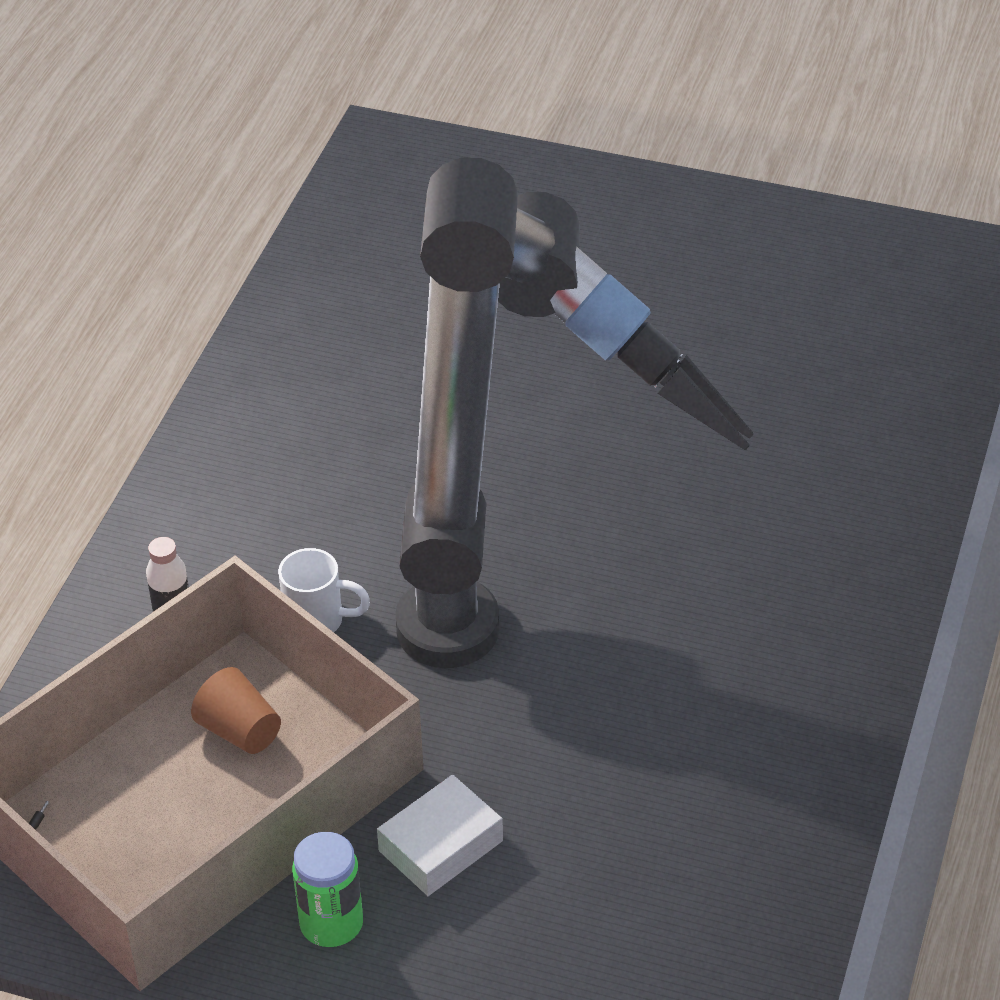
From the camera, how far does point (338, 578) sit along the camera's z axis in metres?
2.877

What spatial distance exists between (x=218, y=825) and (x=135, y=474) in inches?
21.91

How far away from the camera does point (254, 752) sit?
2763 millimetres

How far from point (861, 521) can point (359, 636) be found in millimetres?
619

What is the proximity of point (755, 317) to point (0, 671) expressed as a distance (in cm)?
124.3

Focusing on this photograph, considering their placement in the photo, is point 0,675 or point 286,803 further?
point 0,675

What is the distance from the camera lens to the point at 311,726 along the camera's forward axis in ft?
9.220

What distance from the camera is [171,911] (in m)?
2.540

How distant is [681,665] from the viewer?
2.866 m

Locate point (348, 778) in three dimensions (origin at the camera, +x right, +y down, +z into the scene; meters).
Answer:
(-0.160, 0.294, 2.660)

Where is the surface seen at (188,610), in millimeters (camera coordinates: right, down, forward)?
(-347, 123, 2809)

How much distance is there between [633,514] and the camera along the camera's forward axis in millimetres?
3033

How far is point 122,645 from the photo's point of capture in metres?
2.754

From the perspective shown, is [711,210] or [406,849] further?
[711,210]

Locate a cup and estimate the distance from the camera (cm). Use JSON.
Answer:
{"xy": [236, 711], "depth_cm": 274.3}

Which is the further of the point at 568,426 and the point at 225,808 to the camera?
the point at 568,426

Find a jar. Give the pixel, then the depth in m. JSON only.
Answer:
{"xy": [327, 889], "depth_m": 2.535}

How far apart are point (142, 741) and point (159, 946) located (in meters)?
0.308

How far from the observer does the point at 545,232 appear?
259.2 cm
